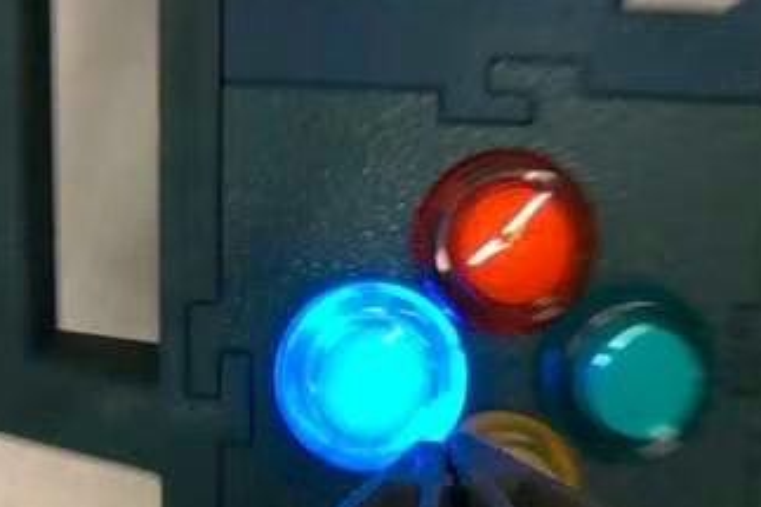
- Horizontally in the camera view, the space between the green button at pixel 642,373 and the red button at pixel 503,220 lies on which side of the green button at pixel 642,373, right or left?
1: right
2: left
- 2
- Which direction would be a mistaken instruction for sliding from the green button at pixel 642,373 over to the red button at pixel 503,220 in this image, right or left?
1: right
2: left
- 1
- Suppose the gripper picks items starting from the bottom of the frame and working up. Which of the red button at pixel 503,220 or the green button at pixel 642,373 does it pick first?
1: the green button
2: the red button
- 1
